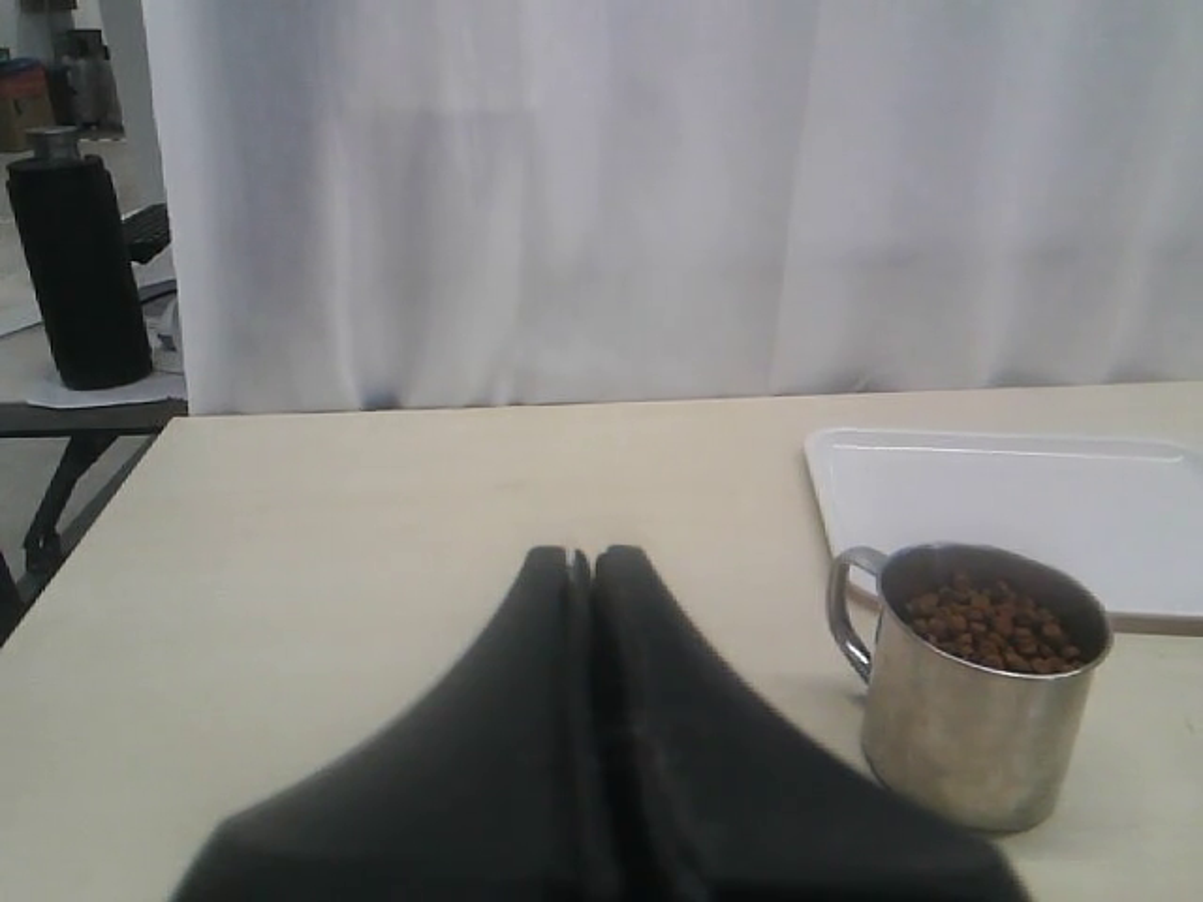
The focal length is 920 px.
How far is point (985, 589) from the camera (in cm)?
38.2
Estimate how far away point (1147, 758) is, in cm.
38.7
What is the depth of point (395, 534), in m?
0.540
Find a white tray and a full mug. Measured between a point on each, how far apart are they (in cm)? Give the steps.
White tray: pixel (1015, 500), depth ≈ 57.4 cm
Full mug: pixel (984, 683), depth ≈ 32.0 cm
Gap in the image plane ≈ 13.0 cm
Depth gap = 57.4 - 32.0 = 25.4 cm
Distance = √(gap in the image plane² + depth gap²) = √(13.0² + 25.4²) = 28.5 cm
